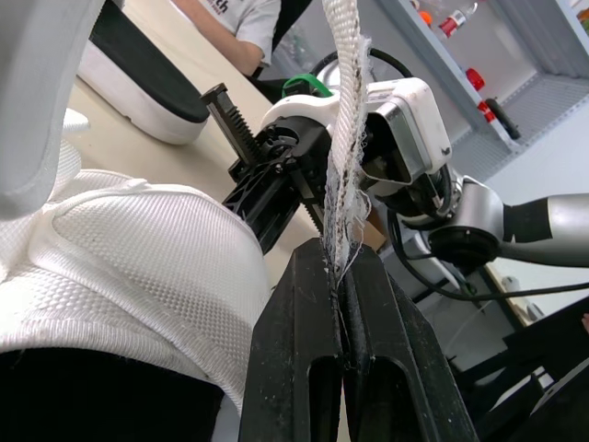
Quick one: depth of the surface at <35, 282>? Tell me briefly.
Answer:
Around 73 mm.
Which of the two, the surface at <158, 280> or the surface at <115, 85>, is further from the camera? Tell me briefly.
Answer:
The surface at <115, 85> is the farther one.
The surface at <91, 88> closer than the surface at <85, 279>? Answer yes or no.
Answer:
No
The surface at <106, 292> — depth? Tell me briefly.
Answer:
Maybe 74 mm.
